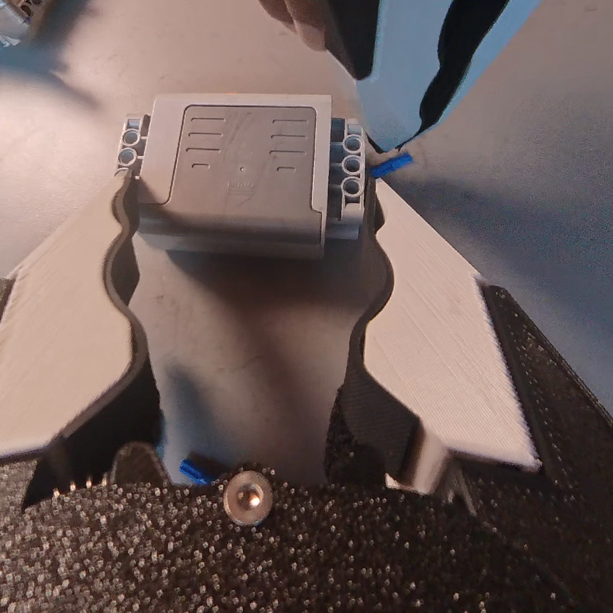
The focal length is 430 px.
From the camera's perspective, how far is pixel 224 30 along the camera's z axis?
179mm

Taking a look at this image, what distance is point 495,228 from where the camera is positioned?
0.549 feet

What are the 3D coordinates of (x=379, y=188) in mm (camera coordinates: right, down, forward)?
(21, -36, 124)

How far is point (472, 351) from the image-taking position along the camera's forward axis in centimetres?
8.3

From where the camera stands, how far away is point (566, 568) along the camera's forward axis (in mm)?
61

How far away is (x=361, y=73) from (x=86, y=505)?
0.298ft

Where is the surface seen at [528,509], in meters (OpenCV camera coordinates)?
(0.027, 0.024, 0.065)

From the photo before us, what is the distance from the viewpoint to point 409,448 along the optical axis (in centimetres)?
7.4

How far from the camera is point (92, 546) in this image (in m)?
0.051

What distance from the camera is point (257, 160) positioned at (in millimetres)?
136

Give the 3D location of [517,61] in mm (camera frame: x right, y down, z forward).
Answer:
(88, -105, 177)

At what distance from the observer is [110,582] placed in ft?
0.162

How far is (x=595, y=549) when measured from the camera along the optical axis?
0.205 feet
